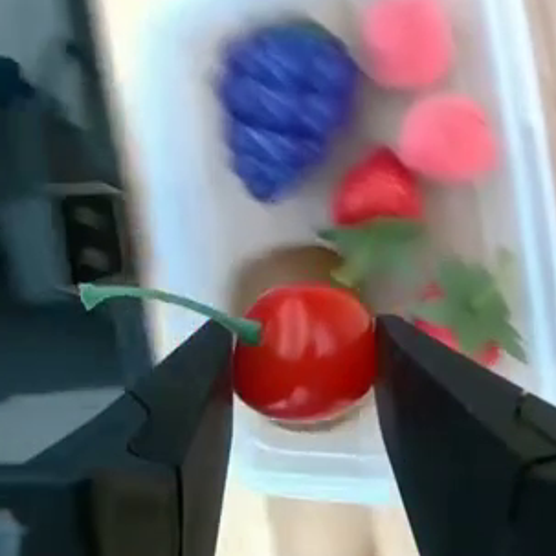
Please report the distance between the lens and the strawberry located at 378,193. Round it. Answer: 19 centimetres
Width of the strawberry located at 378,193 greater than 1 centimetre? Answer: yep
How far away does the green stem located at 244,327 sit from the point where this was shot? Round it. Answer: 10 centimetres
